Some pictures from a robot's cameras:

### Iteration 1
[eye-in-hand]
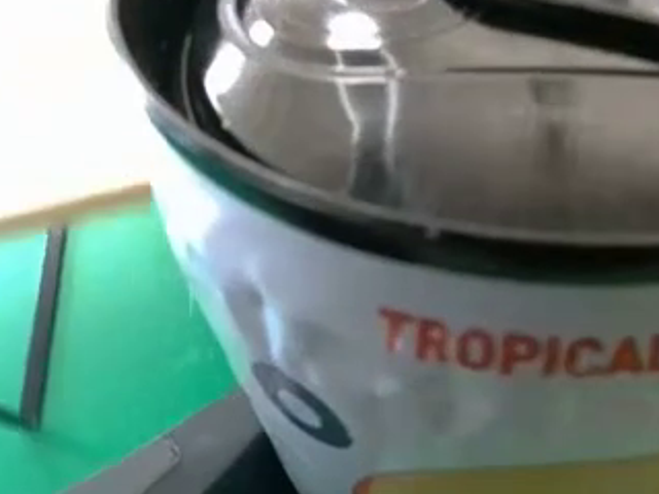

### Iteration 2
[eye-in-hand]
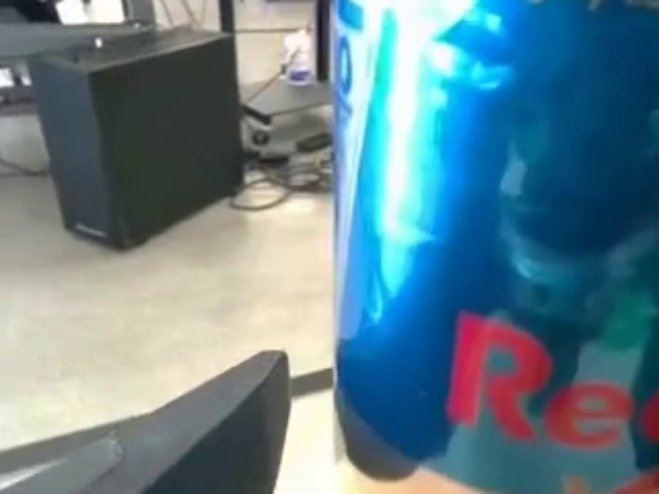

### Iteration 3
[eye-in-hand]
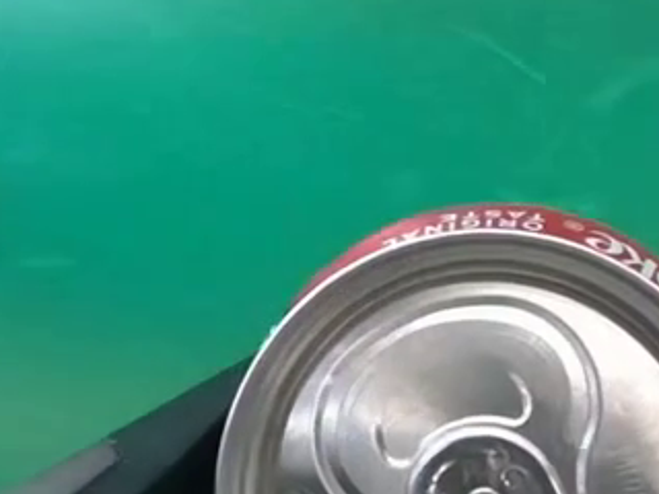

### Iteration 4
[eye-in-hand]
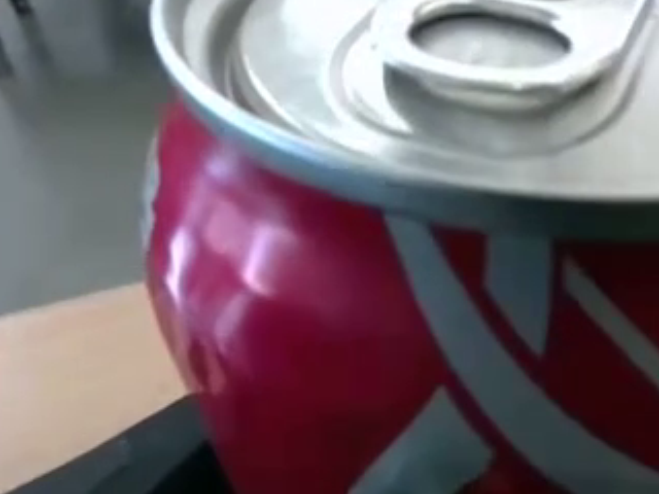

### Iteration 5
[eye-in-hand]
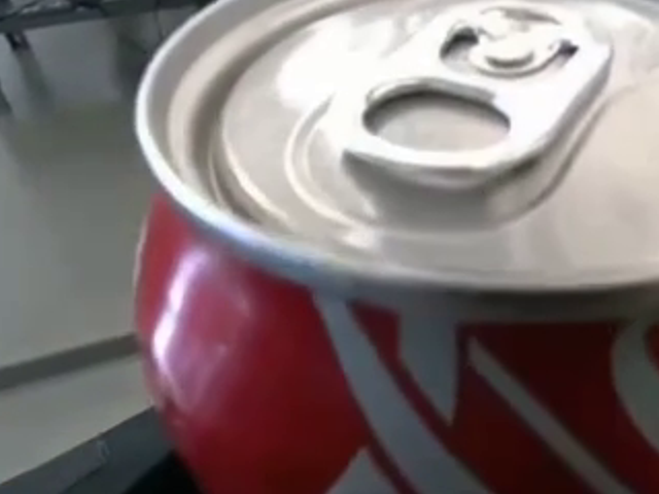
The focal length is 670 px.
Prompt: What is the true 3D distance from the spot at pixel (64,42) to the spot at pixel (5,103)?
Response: About 58 centimeters

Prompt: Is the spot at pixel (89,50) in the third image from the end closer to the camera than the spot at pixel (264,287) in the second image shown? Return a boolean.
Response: True

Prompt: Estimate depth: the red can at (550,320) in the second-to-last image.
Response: About 5 centimeters

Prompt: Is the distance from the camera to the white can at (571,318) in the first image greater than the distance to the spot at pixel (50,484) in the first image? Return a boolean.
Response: False

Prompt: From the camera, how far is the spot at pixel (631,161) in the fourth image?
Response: About 6 centimeters

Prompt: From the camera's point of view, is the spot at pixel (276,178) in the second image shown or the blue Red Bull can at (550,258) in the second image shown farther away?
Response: The spot at pixel (276,178) in the second image shown

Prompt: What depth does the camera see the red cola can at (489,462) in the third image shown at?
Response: About 8 centimeters

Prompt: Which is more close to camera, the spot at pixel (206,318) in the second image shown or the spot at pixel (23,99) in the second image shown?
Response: The spot at pixel (206,318) in the second image shown

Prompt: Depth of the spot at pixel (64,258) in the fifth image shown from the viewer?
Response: About 197 centimeters

